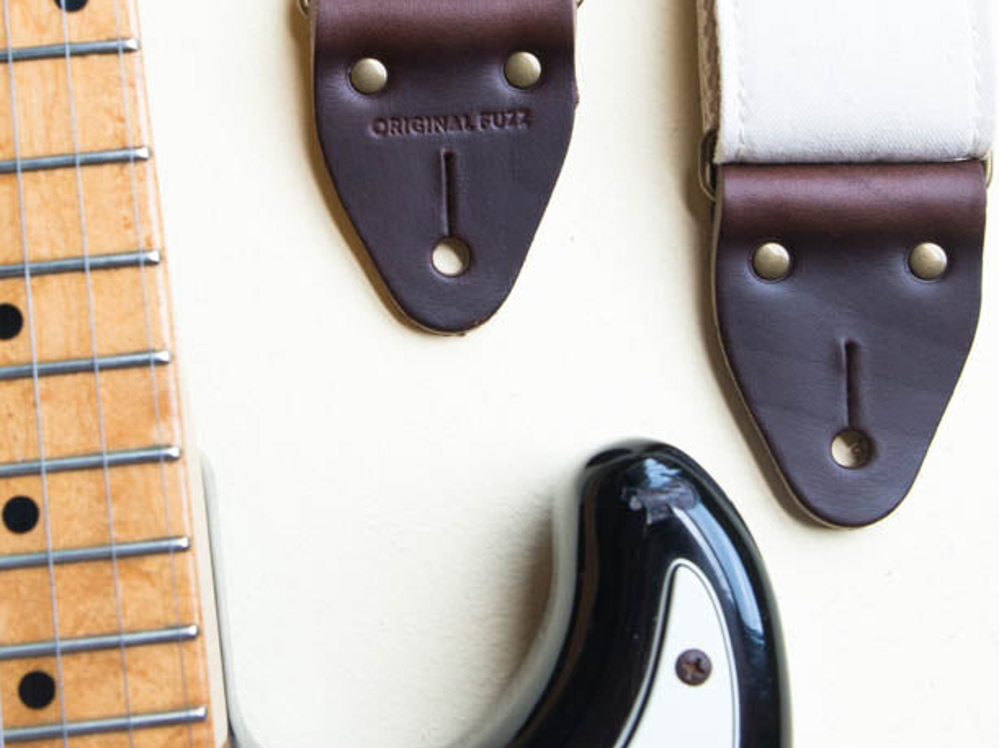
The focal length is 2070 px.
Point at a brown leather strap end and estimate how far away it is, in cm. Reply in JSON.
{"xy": [849, 316], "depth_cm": 39.0}
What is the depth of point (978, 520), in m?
0.40
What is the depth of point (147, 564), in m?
0.35
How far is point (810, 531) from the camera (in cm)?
39.3
